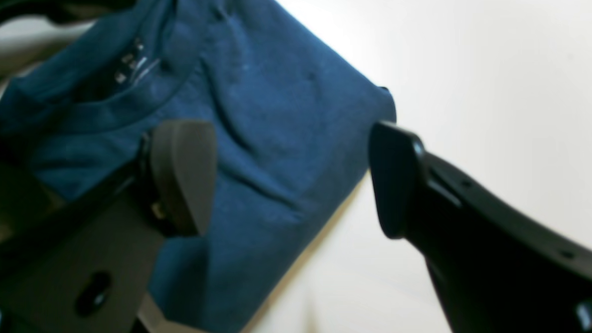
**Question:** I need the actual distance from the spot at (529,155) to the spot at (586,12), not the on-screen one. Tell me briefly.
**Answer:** 20.1 cm

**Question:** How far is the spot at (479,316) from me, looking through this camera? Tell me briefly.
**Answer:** It's roughly 6.2 cm from the lens.

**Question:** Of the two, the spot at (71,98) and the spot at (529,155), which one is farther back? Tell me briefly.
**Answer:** The spot at (529,155) sits farther back.

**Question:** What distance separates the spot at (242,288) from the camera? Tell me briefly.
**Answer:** 16.6 cm or so.

